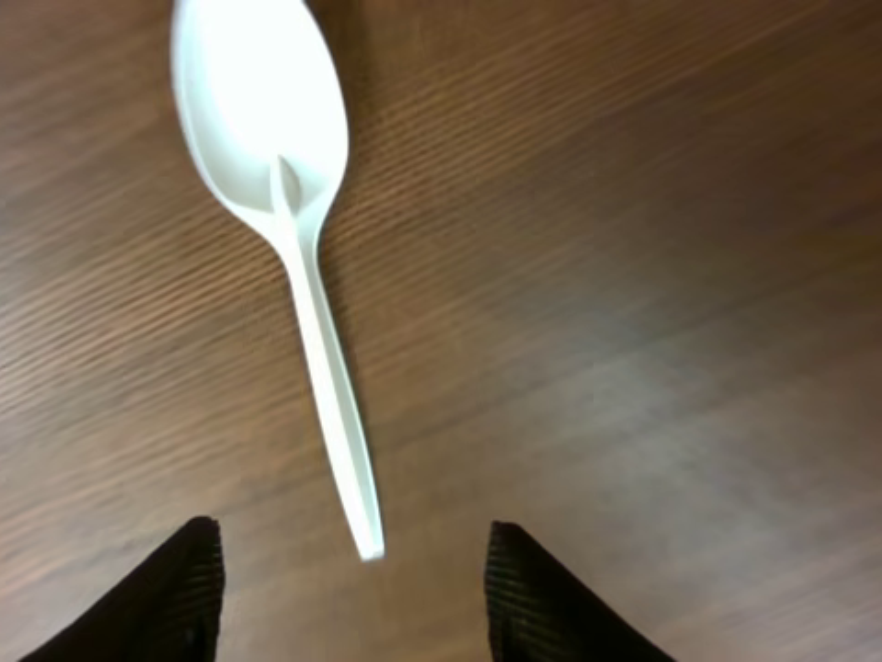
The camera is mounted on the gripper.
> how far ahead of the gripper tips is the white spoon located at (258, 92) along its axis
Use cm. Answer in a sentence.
Only counting the approach direction, the white spoon located at (258, 92) is forward of the fingertip plane by 8.2cm.
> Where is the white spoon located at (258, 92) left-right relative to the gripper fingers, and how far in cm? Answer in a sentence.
The lateral move that lines the hand up with the white spoon located at (258, 92) is 2.3cm to the left.
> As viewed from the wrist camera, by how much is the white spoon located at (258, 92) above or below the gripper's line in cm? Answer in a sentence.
On the wrist cam picture, the white spoon located at (258, 92) is away from where the fingers aim, vertically, by 6.3cm up.
